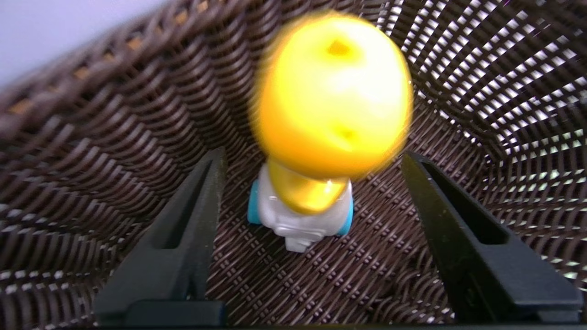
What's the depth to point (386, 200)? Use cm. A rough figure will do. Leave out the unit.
20
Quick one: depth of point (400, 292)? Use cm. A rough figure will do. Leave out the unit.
17
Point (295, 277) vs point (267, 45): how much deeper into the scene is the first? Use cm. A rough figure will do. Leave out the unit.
3
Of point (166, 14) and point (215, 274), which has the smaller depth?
point (166, 14)
